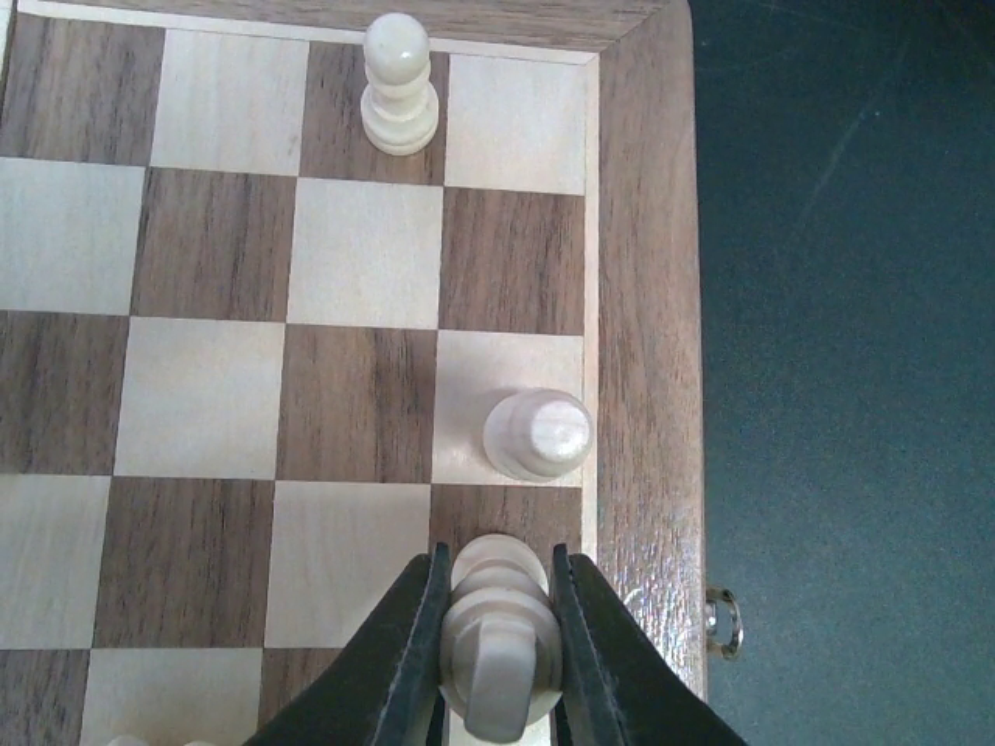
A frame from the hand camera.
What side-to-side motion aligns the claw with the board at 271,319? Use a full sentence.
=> I need to move sideways to line up with the board at 271,319, and the move is 4.6 cm to the left.
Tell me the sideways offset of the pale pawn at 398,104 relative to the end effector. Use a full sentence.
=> The TCP must translate sideways to align with the pale pawn at 398,104, by 2.0 cm to the left.
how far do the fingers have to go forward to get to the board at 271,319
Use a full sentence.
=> The board at 271,319 lies ahead of the gripper tips, along the gripper axis, by 4.0 cm.
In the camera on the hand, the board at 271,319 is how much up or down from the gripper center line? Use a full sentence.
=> Viewed through the wrist-mounted camera, the board at 271,319 is displaced vertically from the gripper's boresight by 3.0 cm up.
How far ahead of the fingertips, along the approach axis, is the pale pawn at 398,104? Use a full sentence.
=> Ignoring sideways offset, the pale pawn at 398,104 is ahead of the fingertips along the gripper's axis by 5.1 cm.
